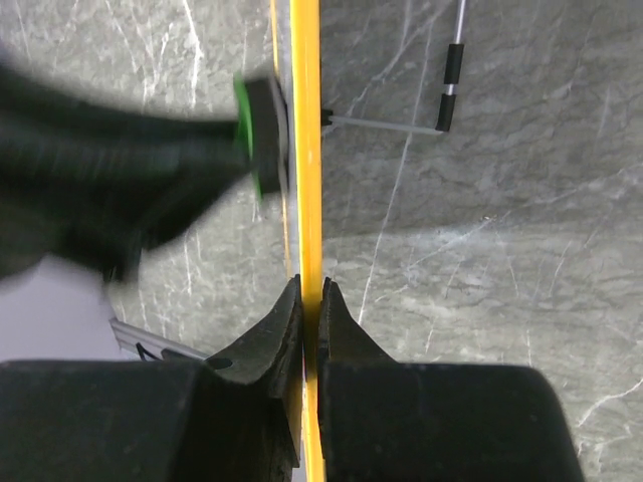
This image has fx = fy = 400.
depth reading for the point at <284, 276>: 18.7 in
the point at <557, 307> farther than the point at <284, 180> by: 3.7 in
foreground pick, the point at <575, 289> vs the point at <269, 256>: the point at <575, 289>
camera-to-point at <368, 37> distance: 12.1 in
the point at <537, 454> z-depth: 1.1 in
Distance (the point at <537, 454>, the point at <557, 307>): 12.8 in
